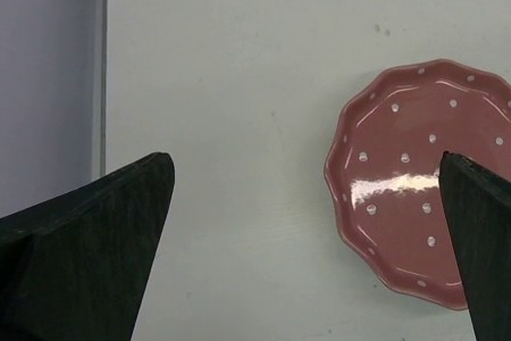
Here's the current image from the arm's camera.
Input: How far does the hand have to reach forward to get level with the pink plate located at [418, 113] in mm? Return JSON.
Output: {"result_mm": 152}
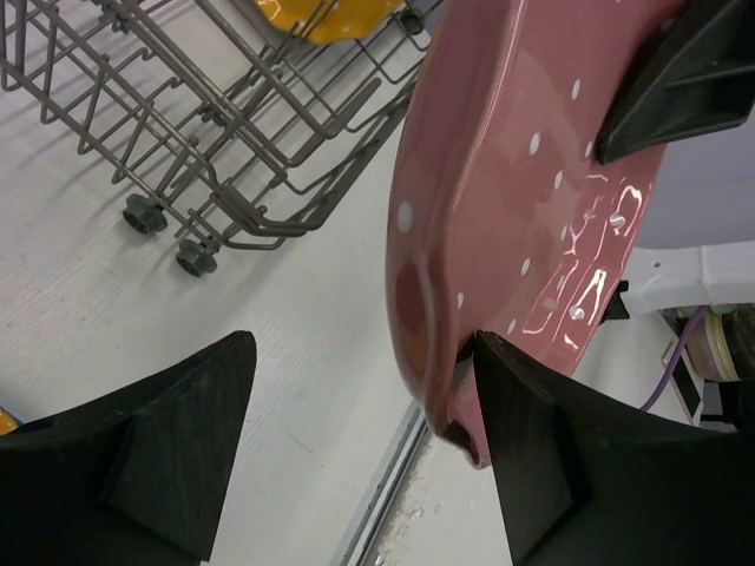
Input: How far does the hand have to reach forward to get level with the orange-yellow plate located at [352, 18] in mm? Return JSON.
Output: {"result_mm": 417}
